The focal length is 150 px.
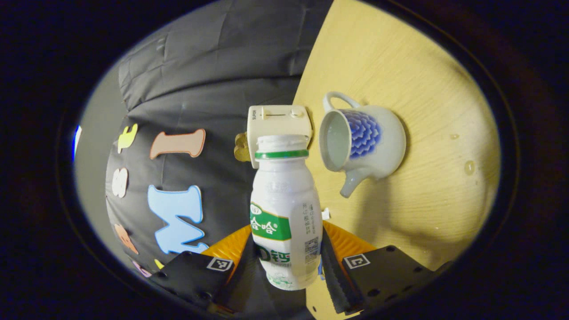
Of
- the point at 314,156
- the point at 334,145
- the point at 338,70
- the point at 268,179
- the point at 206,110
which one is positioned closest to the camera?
the point at 268,179

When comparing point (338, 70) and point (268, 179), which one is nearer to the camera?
point (268, 179)

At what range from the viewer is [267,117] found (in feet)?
1.071

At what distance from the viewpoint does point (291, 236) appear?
8.5 cm

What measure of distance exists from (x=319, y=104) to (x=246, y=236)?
321 mm

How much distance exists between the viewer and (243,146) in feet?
1.292

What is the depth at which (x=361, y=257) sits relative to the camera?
0.059 meters

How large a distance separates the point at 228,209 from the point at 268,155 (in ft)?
1.506

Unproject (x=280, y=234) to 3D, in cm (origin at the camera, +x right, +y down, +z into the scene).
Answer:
(-0.3, 5.5, 8.5)

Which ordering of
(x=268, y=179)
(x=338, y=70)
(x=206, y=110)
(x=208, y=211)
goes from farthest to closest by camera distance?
(x=206, y=110), (x=208, y=211), (x=338, y=70), (x=268, y=179)

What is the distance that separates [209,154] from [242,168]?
16.3 cm

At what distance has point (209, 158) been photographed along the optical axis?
1.718 feet

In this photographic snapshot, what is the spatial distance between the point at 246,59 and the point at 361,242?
67.4 cm

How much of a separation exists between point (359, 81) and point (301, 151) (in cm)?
16.8

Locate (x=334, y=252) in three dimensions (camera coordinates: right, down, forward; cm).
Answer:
(3.5, 7.2, 7.8)

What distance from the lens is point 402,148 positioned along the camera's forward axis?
9.3 cm

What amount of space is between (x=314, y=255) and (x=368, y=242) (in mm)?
110

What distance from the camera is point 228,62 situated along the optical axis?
0.430 m

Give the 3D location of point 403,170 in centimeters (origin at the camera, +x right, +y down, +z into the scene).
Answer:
(12.0, 0.8, 10.6)

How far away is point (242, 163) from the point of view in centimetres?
53.6

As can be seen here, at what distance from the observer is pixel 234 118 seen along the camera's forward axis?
24.15 inches

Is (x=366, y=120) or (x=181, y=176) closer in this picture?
(x=366, y=120)
